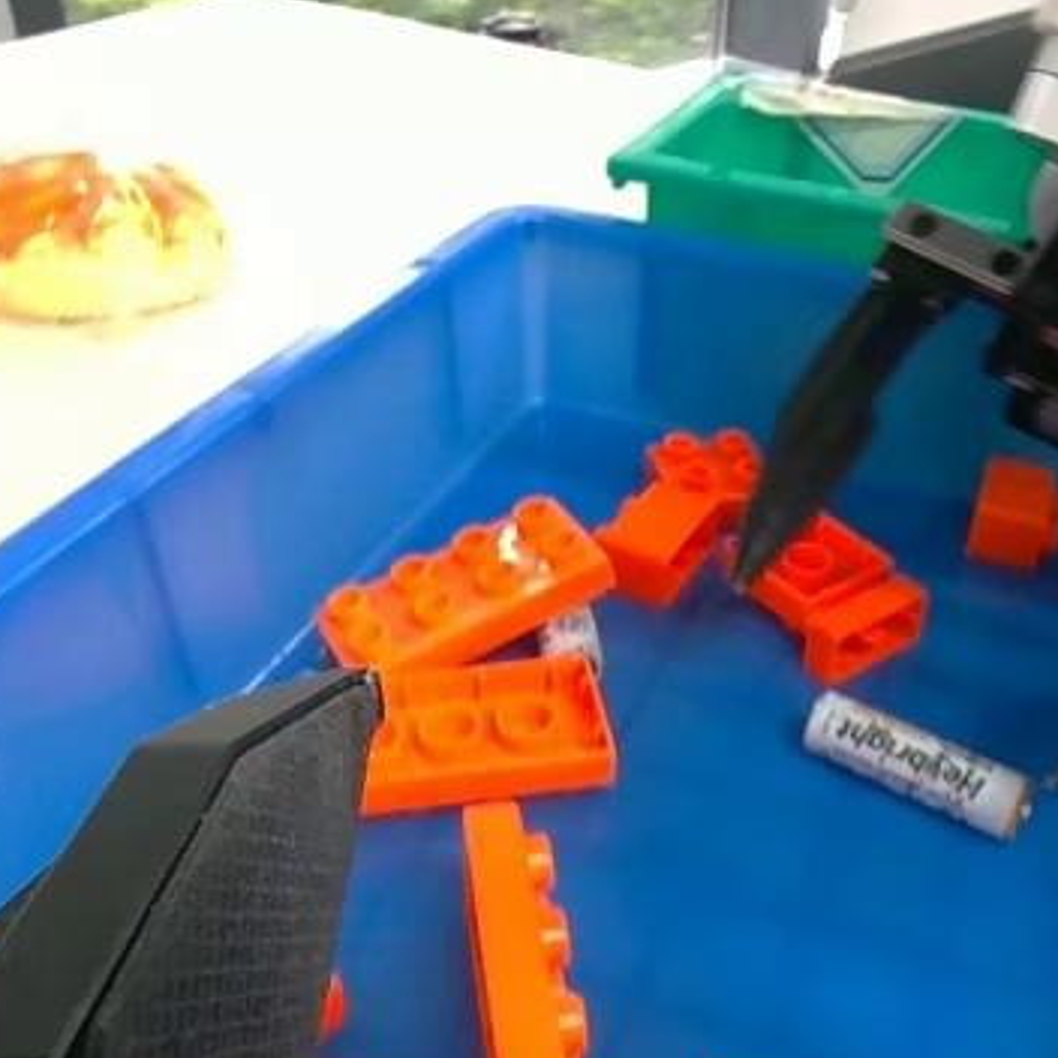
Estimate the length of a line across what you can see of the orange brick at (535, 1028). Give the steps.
Real span ≈ 1.4 cm
Edge pixels: (482, 1036), (583, 1022)
Span in pixels = √((583 − 482)² + (1036 − 1022)²) = 102 px
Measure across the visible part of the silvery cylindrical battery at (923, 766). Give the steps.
Real span ≈ 4.6 cm
Edge pixels: (812, 715), (1025, 813)
Span in pixels = √((1025 − 812)² + (813 − 715)²) = 234 px
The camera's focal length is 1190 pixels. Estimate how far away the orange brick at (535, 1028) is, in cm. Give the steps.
Depth = focal length × real span / span in pixels = 1190 × 1.4 / 102 = 16.3 cm
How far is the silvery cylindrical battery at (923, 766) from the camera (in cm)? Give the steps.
Depth = focal length × real span / span in pixels = 1190 × 4.6 / 234 = 23.4 cm
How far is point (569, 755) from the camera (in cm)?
23.1
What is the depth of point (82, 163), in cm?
40.8
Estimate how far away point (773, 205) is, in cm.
32.2
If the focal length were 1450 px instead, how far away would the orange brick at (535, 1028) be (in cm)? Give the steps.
Depth = focal length × real span / span in pixels = 1450 × 1.4 / 102 = 19.9 cm
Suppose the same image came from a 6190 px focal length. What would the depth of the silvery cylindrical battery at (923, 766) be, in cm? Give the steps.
Depth = focal length × real span / span in pixels = 6190 × 4.6 / 234 = 121.7 cm
